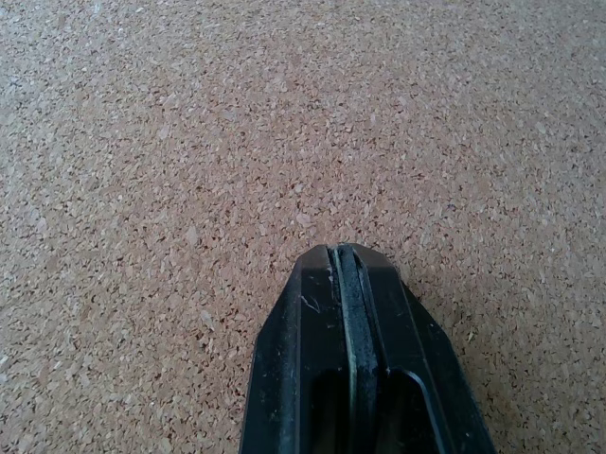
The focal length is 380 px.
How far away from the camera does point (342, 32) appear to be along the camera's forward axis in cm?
14.2

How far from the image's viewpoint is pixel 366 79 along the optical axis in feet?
0.44

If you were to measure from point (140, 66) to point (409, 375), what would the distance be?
5.32 inches

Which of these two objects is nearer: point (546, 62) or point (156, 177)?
point (156, 177)

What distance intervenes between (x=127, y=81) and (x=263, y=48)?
50mm

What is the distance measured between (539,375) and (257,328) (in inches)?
2.94

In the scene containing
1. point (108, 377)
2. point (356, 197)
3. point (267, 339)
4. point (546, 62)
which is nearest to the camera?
point (267, 339)

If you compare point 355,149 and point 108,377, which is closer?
point 108,377

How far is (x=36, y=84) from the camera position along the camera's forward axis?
0.428 ft

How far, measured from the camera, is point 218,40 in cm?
14.0

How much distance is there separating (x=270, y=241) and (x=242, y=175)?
2.4 centimetres

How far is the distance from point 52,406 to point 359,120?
0.393 ft

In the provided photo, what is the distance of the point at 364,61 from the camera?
0.14 meters

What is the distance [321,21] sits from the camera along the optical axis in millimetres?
144

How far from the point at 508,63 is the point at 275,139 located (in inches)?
3.66

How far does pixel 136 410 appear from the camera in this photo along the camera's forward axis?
9.1 centimetres

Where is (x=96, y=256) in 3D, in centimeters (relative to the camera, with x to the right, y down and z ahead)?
(-5.9, 0.8, 10.7)

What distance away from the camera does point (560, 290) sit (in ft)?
0.34

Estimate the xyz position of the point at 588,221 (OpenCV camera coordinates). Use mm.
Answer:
(88, -2, 113)

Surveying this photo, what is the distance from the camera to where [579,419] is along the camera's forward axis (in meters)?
0.09

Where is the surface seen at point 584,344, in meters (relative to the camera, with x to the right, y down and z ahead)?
(0.076, 0.031, 0.099)

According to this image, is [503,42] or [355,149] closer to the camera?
[355,149]

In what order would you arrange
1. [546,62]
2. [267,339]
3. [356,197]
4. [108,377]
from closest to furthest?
[267,339]
[108,377]
[356,197]
[546,62]
